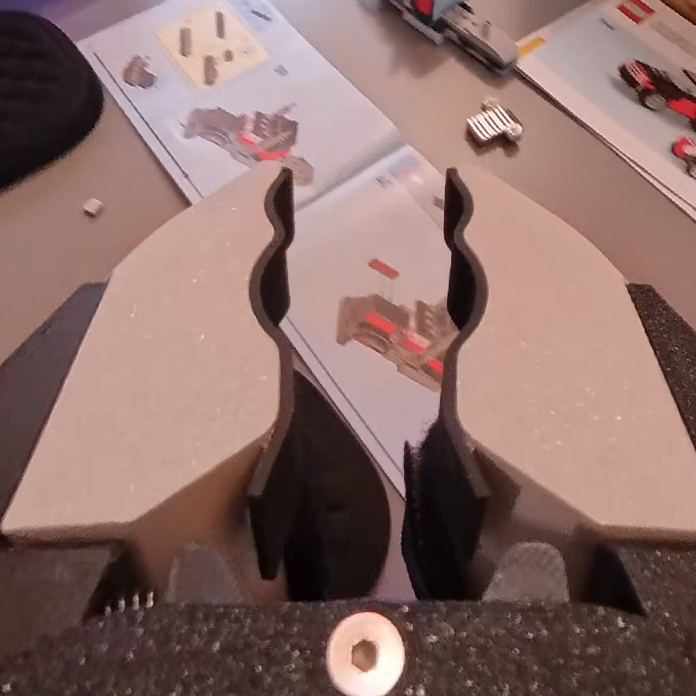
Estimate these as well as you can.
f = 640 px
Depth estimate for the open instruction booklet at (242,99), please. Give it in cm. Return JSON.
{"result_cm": 38.5}
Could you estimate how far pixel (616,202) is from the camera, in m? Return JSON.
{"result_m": 0.358}
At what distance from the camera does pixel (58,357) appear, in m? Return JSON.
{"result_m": 0.085}
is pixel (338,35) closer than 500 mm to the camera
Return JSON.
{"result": true}
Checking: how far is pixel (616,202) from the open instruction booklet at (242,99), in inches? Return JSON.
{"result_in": 9.3}
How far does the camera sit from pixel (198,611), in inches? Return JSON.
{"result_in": 2.3}
